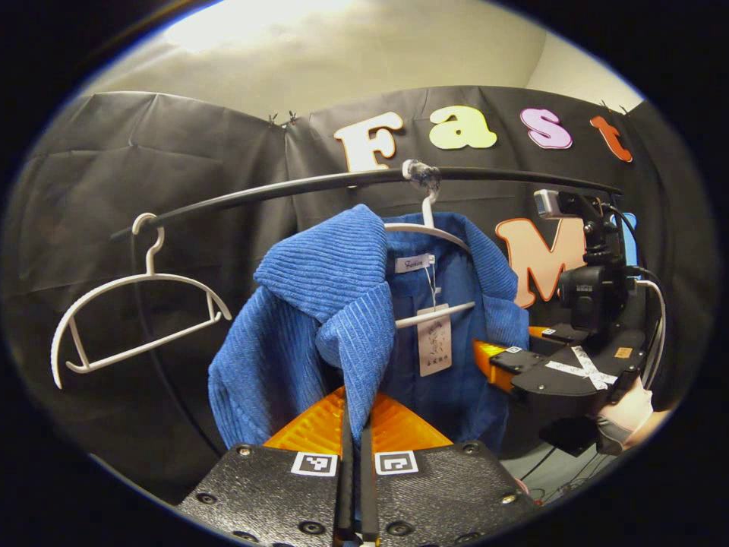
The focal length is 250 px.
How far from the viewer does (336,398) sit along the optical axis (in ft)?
0.382

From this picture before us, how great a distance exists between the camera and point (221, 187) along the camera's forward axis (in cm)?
65.9

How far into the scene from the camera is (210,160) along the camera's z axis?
0.609 metres

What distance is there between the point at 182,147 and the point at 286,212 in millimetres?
531

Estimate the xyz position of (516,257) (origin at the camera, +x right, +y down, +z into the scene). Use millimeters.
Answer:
(416, -50, 570)

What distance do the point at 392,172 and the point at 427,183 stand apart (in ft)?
0.128

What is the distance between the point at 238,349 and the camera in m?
0.109

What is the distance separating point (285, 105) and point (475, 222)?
3.945 ft

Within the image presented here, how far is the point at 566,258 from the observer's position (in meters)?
0.504

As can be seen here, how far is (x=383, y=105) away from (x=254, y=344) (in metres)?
1.068

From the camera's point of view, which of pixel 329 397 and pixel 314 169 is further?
pixel 314 169

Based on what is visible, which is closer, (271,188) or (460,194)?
(271,188)

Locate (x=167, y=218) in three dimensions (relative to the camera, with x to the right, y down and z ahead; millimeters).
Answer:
(-234, -76, 212)

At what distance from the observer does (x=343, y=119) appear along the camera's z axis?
85.8 centimetres

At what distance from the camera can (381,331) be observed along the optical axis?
11.3 centimetres

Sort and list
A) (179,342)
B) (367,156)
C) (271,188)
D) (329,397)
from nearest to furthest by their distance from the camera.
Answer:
(329,397)
(271,188)
(179,342)
(367,156)

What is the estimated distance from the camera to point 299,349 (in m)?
0.127
